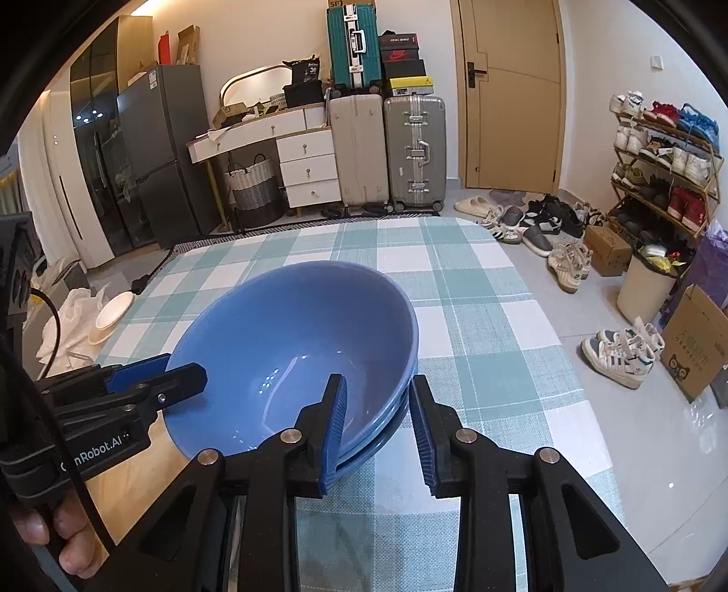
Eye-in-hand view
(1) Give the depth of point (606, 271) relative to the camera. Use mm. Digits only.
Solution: 1041
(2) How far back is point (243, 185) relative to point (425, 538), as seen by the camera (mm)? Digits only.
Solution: 1408
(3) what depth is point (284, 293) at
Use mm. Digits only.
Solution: 217
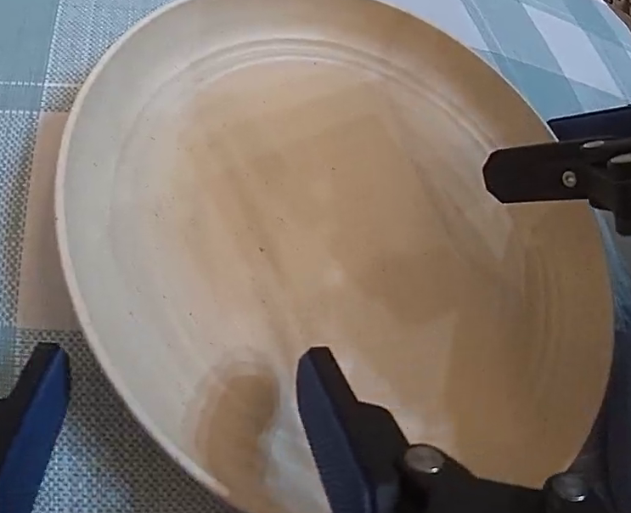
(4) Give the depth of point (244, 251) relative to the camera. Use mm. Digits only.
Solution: 154
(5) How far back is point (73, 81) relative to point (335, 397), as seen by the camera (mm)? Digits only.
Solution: 60
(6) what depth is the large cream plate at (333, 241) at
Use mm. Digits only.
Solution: 167
